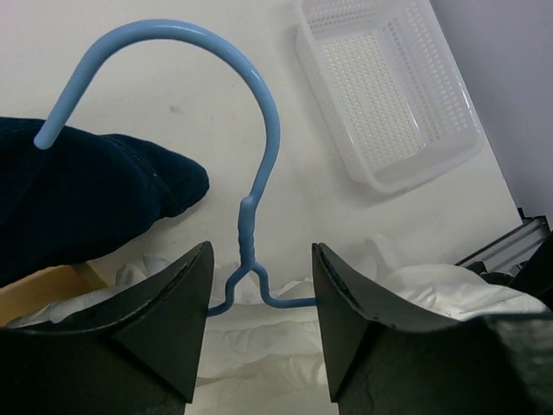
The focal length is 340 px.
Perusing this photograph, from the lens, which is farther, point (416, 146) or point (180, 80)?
point (416, 146)

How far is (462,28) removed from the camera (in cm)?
76.4

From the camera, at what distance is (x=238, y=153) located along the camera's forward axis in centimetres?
56.6

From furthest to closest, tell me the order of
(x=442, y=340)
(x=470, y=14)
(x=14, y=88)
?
(x=470, y=14), (x=14, y=88), (x=442, y=340)

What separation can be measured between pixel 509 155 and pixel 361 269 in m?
0.48

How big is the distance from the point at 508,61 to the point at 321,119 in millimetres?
439

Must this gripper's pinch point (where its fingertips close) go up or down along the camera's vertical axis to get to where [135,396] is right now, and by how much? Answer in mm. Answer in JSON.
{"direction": "down", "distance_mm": 22}

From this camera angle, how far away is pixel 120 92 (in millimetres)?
520

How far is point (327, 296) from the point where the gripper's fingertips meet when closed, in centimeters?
5.0

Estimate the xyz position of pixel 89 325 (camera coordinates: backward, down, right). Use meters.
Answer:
(-0.065, 0.022, -0.036)

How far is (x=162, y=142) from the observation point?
52.9 centimetres

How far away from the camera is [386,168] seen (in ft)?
2.13

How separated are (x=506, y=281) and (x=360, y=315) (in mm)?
580

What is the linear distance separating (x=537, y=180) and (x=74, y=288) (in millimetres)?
910

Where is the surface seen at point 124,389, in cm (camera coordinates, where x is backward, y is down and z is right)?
(-6.7, 3.5, -3.0)

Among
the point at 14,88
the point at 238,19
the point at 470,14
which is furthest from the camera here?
the point at 470,14

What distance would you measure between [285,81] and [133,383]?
1.997 feet

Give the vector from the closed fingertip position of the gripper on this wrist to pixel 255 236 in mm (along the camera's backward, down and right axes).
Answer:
(-406, 24, -27)

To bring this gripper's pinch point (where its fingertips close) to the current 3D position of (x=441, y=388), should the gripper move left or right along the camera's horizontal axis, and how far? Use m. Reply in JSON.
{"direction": "right", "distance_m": 0.025}

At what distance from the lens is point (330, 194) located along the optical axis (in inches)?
23.97

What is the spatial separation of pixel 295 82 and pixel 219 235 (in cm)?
31.2

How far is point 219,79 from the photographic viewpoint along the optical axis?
22.59 inches

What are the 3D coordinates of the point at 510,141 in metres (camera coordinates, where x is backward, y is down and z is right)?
(-0.763, -0.159, 0.535)

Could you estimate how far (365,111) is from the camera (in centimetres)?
65.3

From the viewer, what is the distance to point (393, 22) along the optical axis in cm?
68.6

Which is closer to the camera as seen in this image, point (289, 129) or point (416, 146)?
point (289, 129)

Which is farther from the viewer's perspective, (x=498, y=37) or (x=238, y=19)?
(x=498, y=37)
